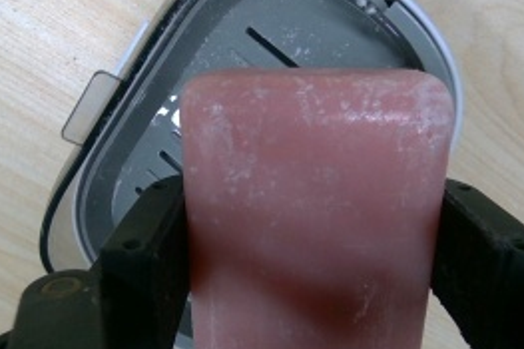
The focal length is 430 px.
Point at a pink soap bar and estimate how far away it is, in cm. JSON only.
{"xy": [315, 144], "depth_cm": 7.9}
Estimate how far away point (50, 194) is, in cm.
18.1
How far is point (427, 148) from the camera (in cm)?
7.9
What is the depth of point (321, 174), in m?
0.080
